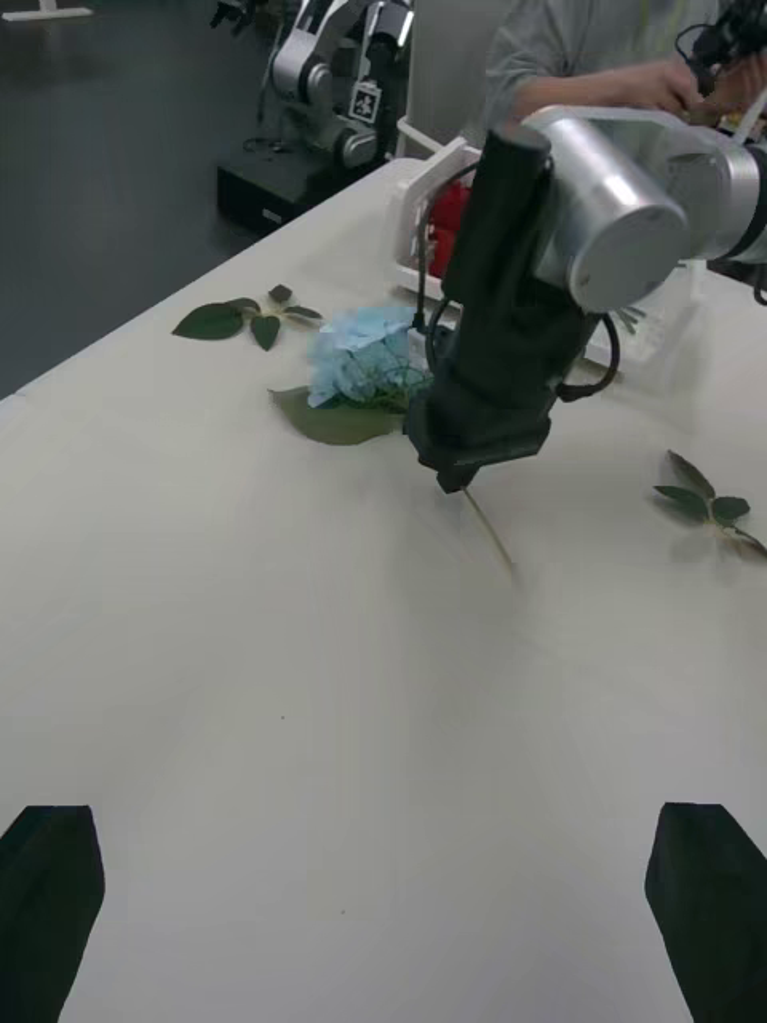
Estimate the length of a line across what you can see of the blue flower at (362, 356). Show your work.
True size ≈ 9.2 cm
Edge pixels: (310, 358), (409, 355)
Size in the image = sqrt((409 - 310)^2 + (358 - 355)^2) = 99 px
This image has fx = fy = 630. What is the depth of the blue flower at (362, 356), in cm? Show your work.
Distance = focal length * true size / size in the image = 630 * 9.2 / 99 = 58.5 cm
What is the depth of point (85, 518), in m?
0.473
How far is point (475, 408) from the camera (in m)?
0.438
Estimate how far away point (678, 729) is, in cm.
45.0
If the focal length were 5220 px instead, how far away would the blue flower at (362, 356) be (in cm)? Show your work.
Distance = focal length * true size / size in the image = 5220 * 9.2 / 99 = 485.1 cm
